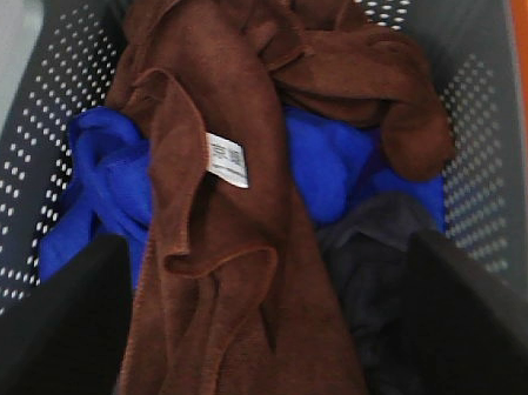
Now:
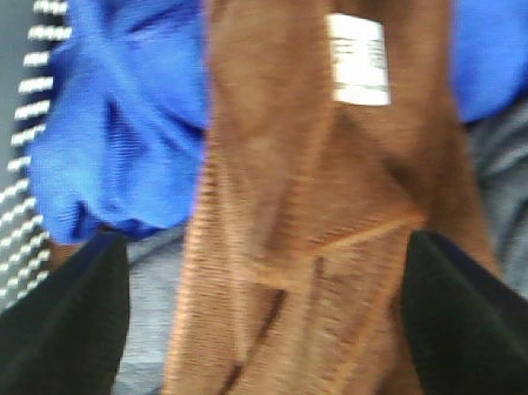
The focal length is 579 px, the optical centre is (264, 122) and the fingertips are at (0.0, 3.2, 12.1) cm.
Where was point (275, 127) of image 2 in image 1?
[181, 194]
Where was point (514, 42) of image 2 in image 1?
[334, 166]
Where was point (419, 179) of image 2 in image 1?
[276, 236]
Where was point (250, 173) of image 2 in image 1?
[169, 224]
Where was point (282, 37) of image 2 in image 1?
[186, 151]
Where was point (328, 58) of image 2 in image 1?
[207, 153]
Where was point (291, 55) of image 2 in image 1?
[189, 159]
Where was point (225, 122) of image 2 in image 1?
[157, 200]
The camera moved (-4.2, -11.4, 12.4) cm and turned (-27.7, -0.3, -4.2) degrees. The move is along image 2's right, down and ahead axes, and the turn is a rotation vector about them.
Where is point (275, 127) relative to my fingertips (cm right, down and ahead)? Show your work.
In image 1: (181, 194)
Lens distortion: small
Corrected for the turn = (181, 194) rotated by (27.7, 0.3, 4.2) degrees = (185, -102)
Shift in y = -102 - 127 = -229 px
Pixels from centre = -102 - 122 = -224 px
Depth = (focal length × move down - pixels from centre × move ahead) / shift = (579 × (-11.4) - (-224) × 12.4) / (-229) = (-6600.6 - (-2777.6)) / (-229) = -3823 / (-229) = 16.7 cm
Right of the camera = (x - centre x) × depth / focal length = (275 - 264) × 16.7 / 579 = 0.3 cm
Down from the camera = (y - centre y) × depth / focal length = (127 - 122) × 16.7 / 579 = 0.1 cm
From the fingertips = (right, down, depth) - fingertips = (0.3, 0.1, 16.7) - (0.0, 3.2, 12.1) = (0.3, -3.1, 4.6) cm
Between the fingers? no
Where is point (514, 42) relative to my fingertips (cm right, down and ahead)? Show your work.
In image 1: (334, 166)
Lens distortion: small
Corrected for the turn = (334, 166) rotated by (27.7, 0.3, 4.2) degrees = (350, -122)
Shift in x = 350 - 514 = -164 px
Pixels from centre = 350 - 264 = 86 px
Depth = (focal length × move right - pixels from centre × move ahead) / shift = (579 × (-4.2) - 86 × 12.4) / (-164) = (-2431.8 - 1066.4) / (-164) = -3498.2 / (-164) = 21.3 cm
Right of the camera = (x - centre x) × depth / focal length = (514 - 264) × 21.3 / 579 = 9.2 cm
Down from the camera = (y - centre y) × depth / focal length = (42 - 122) × 21.3 / 579 = -2.9 cm
From the fingertips = (right, down, depth) - fingertips = (9.2, -2.9, 21.3) - (0.0, 3.2, 12.1) = (9.2, -6.1, 9.2) cm
Between the fingers? no
